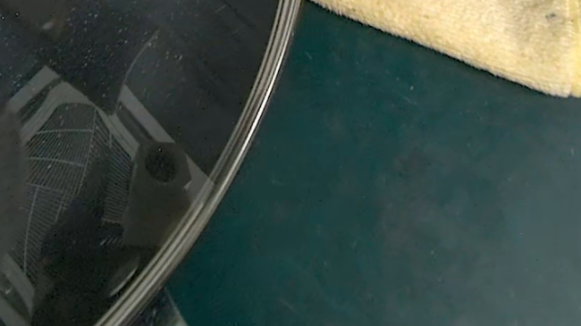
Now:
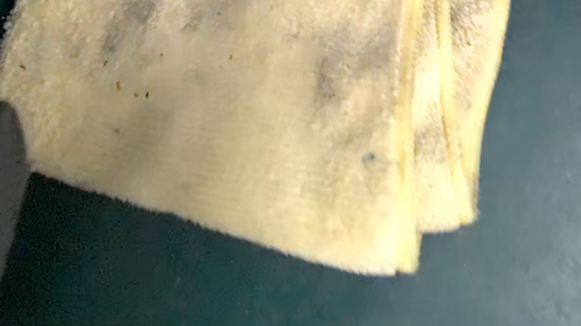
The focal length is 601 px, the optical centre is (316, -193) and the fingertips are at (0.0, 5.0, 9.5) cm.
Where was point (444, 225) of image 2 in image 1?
out of view
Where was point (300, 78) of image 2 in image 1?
out of view
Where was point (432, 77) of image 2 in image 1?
out of view
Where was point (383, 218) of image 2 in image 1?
[564, 50]
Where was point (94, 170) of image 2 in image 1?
[362, 0]
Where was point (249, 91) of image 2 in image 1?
out of view
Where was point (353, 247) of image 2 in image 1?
[544, 67]
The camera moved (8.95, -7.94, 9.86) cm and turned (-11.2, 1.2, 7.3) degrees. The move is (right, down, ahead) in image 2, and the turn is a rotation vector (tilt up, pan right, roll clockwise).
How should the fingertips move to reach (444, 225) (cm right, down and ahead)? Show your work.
Match in image 1: out of view, so can't triangulate
Estimated depth ≈ 17.9 cm
Right of the camera ≈ 3.8 cm
Down from the camera ≈ 11.7 cm
From the fingertips = (right, down, depth) - fingertips = (3.8, 11.7, 17.9) - (0.0, 5.0, 9.5) = (3.8, 6.7, 8.4) cm
Would the fingertips close on that exact spot? no
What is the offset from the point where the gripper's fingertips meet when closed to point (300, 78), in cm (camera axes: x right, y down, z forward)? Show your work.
Match in image 1: out of view, so can't triangulate
Estimated depth ≈ 19.5 cm
Right of the camera ≈ -0.5 cm
Down from the camera ≈ 8.2 cm
From the fingertips = (right, down, depth) - fingertips = (-0.5, 8.2, 19.5) - (0.0, 5.0, 9.5) = (-0.5, 3.2, 10.0) cm
Would the fingertips close on that exact spot? no
